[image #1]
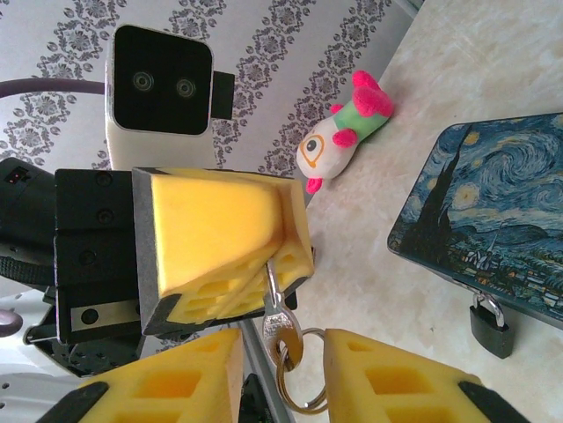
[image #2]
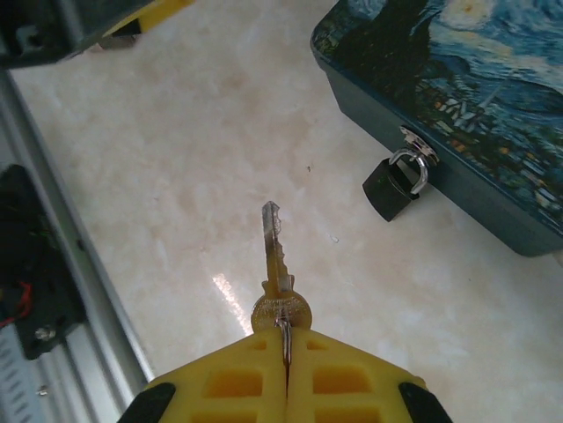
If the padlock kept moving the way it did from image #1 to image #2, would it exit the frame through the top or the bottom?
The top.
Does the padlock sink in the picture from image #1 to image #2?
No.
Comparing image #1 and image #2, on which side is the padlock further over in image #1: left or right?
Right.
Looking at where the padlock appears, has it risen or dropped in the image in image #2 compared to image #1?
Risen.
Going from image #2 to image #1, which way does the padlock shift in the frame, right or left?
Right.
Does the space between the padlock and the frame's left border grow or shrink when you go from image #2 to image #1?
Grow.
